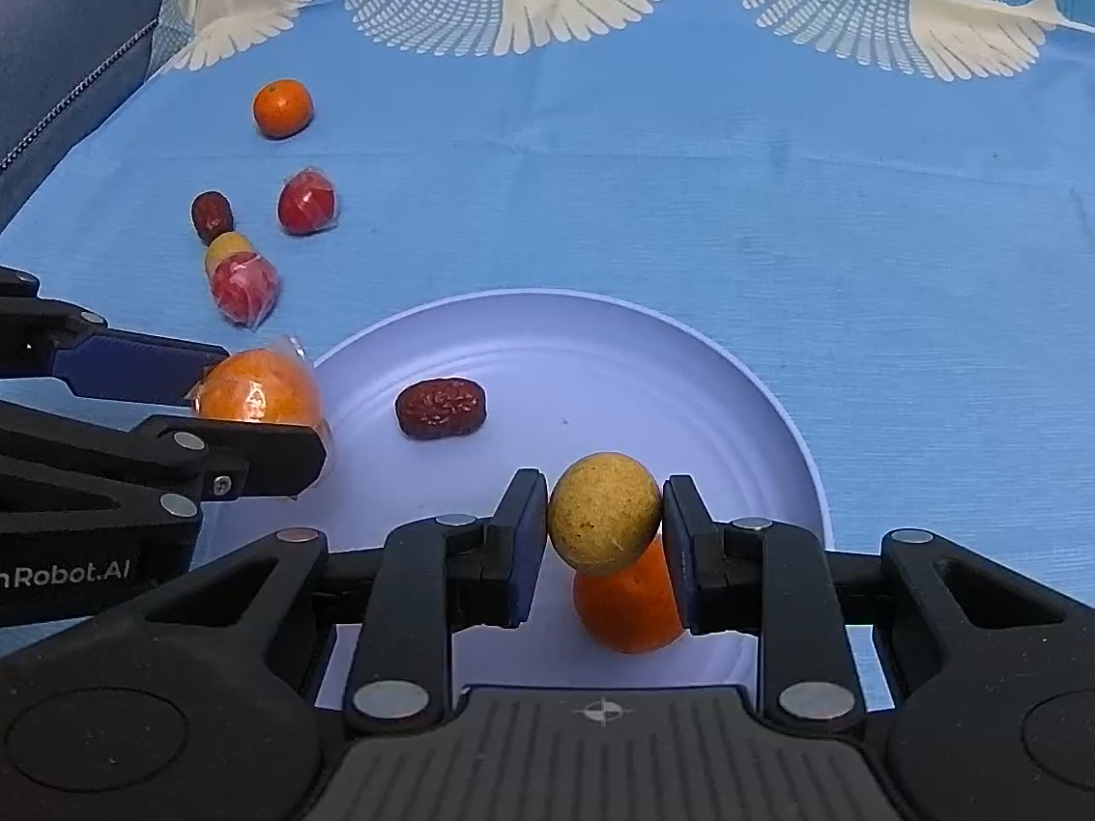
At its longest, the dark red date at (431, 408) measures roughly 3.3 centimetres.
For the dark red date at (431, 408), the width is 2.1 centimetres.
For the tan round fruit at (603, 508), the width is 2.3 centimetres.
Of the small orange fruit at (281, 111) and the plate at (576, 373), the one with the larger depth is the small orange fruit.
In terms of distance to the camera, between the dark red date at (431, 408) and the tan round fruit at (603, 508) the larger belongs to the dark red date.
